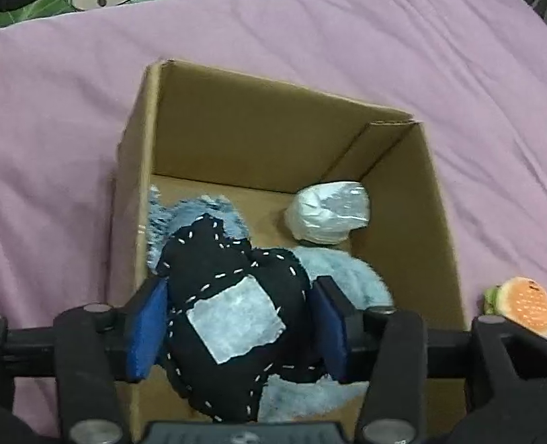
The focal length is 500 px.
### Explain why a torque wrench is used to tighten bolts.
It lets the user tighten a bolt to a set torque, which helps avoid leaving it too loose or too tight.

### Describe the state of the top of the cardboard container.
The top is uncovered, so the contents are visible.

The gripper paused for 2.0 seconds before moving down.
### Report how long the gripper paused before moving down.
2.0 seconds

### Which is farther away in this picture, the black stitched toy @ (232, 312) or the box @ (282, 137)? Return JSON.
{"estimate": "box"}

### Verify: point (356, 352) has smaller depth from the camera than point (73, 251). Return JSON.
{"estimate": true}

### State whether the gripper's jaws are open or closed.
Open

### Is point (185, 344) more than 330 mm from where the picture was taken? Return JSON.
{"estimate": false}

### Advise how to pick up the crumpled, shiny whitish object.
Grasp it lightly from above so it isn't crushed further.

